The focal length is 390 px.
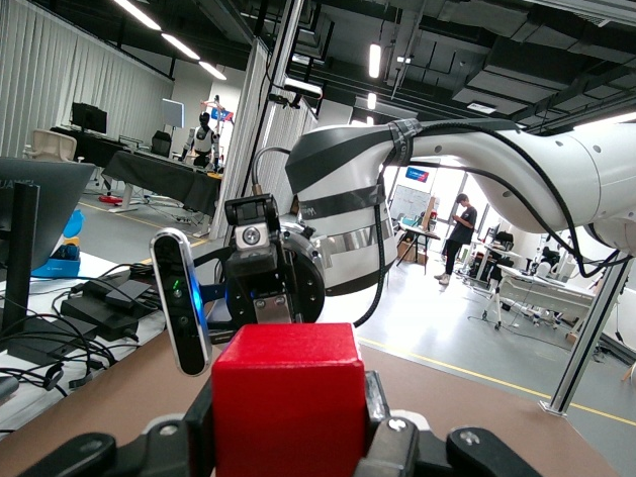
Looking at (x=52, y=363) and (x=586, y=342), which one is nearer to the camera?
(x=52, y=363)

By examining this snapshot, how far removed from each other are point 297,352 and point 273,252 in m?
0.177

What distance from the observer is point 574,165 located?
42.8 centimetres

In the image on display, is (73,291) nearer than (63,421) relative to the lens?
No

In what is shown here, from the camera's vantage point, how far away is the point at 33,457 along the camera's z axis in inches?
22.62

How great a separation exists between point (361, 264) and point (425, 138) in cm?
14.9

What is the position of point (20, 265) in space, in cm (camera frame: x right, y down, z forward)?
(-62.2, 5.6, 81.4)

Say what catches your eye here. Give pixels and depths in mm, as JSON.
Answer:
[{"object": "red block", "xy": [288, 401], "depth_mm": 126}]

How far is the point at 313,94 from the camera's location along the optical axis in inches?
47.74

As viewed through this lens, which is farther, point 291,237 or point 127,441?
point 127,441

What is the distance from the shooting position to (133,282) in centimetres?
115.1

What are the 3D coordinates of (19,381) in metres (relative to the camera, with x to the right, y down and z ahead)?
(-0.552, 0.265, 0.717)

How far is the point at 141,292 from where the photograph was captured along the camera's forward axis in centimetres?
109.7

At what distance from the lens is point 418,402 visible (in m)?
1.063

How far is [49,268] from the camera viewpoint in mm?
1173

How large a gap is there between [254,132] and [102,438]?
1253mm

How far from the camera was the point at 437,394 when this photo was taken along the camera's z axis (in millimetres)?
1144

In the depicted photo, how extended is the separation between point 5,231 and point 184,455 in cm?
92.4
